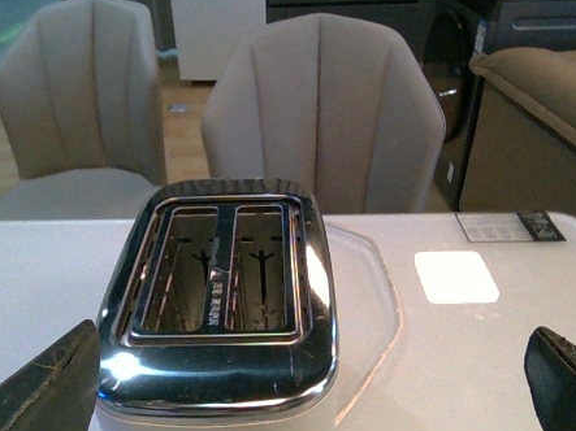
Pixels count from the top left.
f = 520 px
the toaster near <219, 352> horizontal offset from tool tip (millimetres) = left by 37
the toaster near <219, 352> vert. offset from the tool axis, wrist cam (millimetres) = down by 140
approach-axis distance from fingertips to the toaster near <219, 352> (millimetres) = 144
